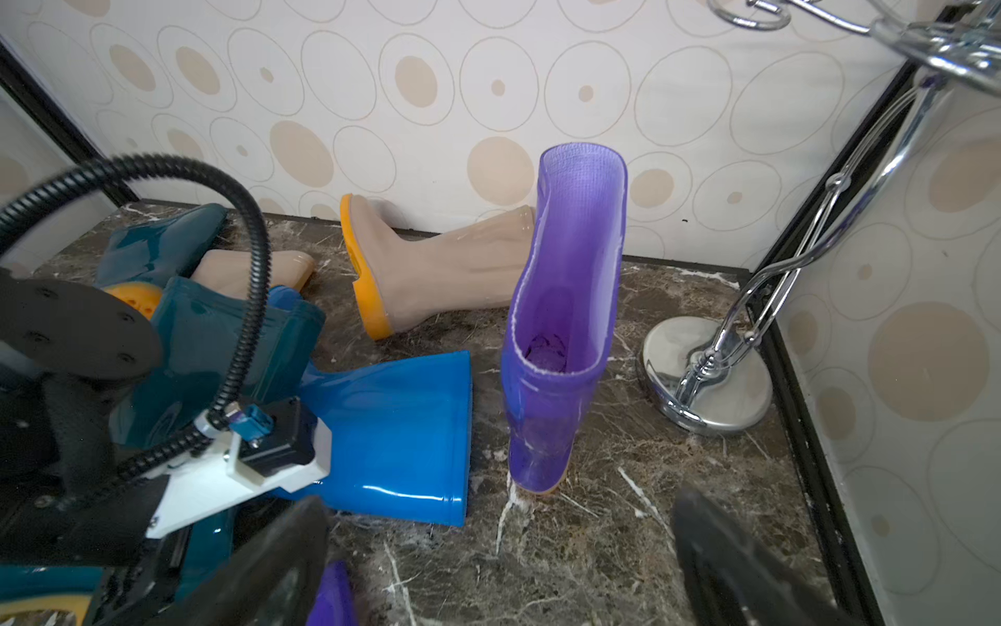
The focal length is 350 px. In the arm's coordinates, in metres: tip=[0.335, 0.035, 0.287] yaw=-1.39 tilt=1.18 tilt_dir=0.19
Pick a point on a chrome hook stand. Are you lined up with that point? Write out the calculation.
Chrome hook stand: pixel (704, 370)
Going straight down, the gripper lands at: (506, 599)
Offset right in the picture ≈ 0.231 m
Offset up in the picture ≈ 0.195 m
Picture right, in the arm's axes = (cos(yaw), sin(yaw)) = (cos(-1.39), sin(-1.39)) = (0.180, -0.984)
Picture up, in the arm's axes = (-sin(yaw), cos(yaw)) = (0.984, 0.180)
Move = offset right × picture right + offset up × picture up = 0.231 × (0.180, -0.984) + 0.195 × (0.984, 0.180) = (0.233, -0.192) m
Target = tip + move = (0.335, 0.035) + (0.233, -0.192) = (0.568, -0.157) m
Length of the move = √(0.233² + (-0.192)²) = 0.302 m
Lined up (within 0.02 m)? 0.302 ≥ 0.02, so no
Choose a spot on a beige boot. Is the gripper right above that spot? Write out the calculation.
Beige boot: pixel (456, 270)
Going straight down, the gripper lands at: (506, 599)
Offset right in the picture ≈ -0.064 m
Offset up in the picture ≈ 0.328 m
Picture right, in the arm's axes = (cos(yaw), sin(yaw)) = (cos(-1.39), sin(-1.39)) = (0.180, -0.984)
Picture up, in the arm's axes = (-sin(yaw), cos(yaw)) = (0.984, 0.180)
Move = offset right × picture right + offset up × picture up = -0.064 × (0.180, -0.984) + 0.328 × (0.984, 0.180) = (0.311, 0.122) m
Target = tip + move = (0.335, 0.035) + (0.311, 0.122) = (0.646, 0.157) m
Length of the move = √(0.311² + 0.122²) = 0.334 m
Lined up (within 0.02 m)? 0.334 ≥ 0.02, so no
